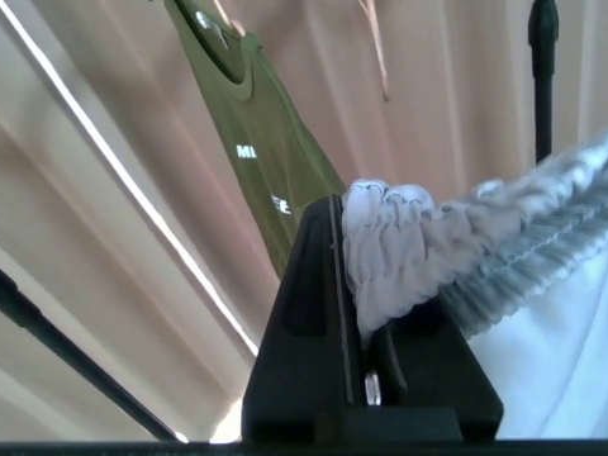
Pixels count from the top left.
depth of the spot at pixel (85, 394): 902 mm
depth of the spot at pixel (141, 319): 863 mm
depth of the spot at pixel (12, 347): 770 mm
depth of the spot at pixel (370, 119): 773 mm
